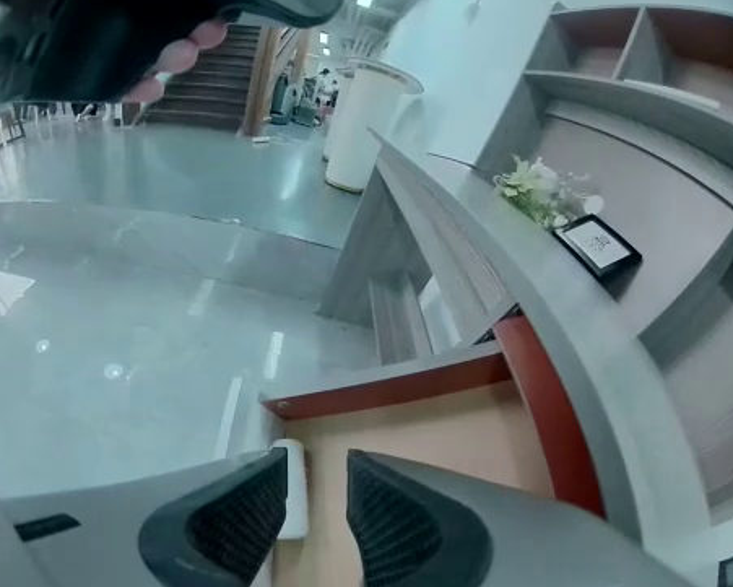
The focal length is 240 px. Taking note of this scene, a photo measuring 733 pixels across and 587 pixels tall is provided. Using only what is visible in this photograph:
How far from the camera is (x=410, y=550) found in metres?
0.05

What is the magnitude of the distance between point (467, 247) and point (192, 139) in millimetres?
2279

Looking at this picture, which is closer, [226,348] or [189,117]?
[226,348]

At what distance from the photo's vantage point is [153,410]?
18.95 inches

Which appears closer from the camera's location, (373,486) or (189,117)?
(373,486)

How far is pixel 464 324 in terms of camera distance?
0.690 feet

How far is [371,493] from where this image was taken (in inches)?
3.04

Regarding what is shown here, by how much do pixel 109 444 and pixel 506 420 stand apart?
865 millimetres

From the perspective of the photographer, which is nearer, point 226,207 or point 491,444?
point 491,444

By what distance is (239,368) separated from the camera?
0.71 metres

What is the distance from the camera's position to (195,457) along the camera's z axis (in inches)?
18.00

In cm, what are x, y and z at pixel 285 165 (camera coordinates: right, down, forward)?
(-52.2, -90.0, 155.7)

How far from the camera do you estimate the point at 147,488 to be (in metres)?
0.04

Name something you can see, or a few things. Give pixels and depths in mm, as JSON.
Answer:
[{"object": "desk drawer", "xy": [459, 447], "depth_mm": 182}]

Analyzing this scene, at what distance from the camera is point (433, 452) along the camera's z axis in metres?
0.18

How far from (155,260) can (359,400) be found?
1.11m

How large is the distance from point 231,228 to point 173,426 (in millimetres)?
707

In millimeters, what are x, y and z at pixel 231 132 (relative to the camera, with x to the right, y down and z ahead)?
(-1197, -1595, 1947)
